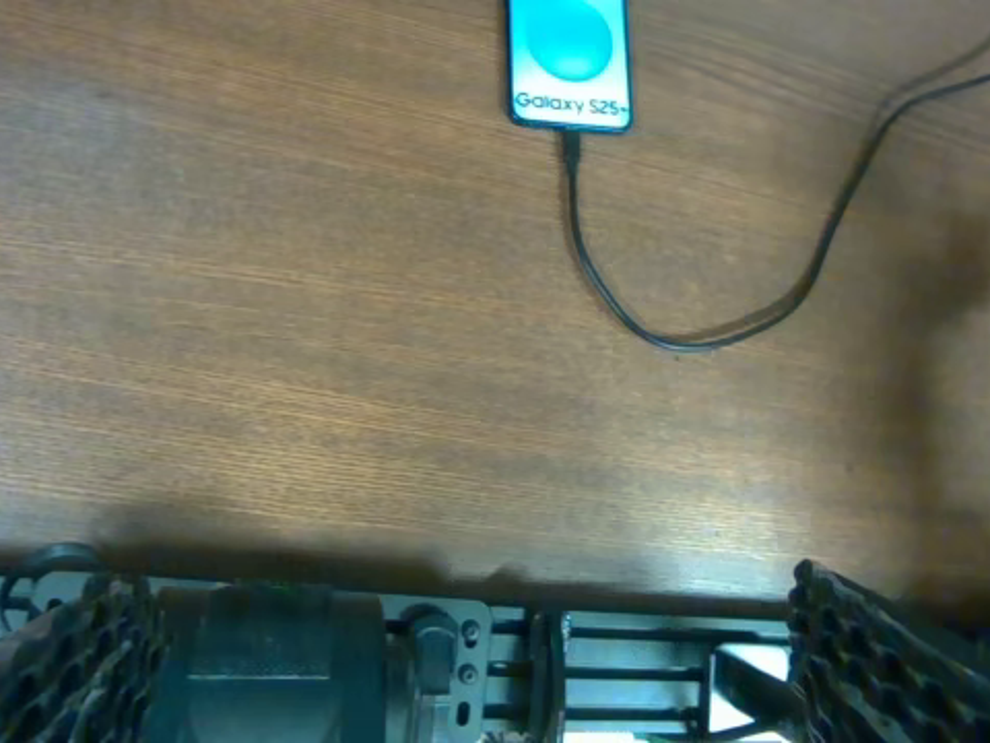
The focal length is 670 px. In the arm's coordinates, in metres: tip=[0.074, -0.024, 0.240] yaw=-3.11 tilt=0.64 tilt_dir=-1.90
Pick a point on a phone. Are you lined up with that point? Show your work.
Phone: at (570, 54)
Going straight down, the gripper lands at: (353, 505)
Gap right in the image ≈ 0.116 m
Gap up in the image ≈ 0.260 m
Image right, in the arm's axes = (cos(yaw), sin(yaw)) = (cos(-3.11), sin(-3.11)) = (-1.000, -0.032)
Image up, in the arm's axes = (-sin(yaw), cos(yaw)) = (0.032, -1.000)
Move = gap right * image right + gap up * image up = 0.116 * (-1.000, -0.032) + 0.260 * (0.032, -1.000) = (-0.108, -0.264) m
Goal = tip + move = (0.074, -0.024) + (-0.108, -0.264) = (-0.034, -0.288) m
Distance to move = sqrt((-0.108)^2 + (-0.264)^2) = 0.285 m
Lined up (within 0.02 m)? 0.285 >= 0.02, so no
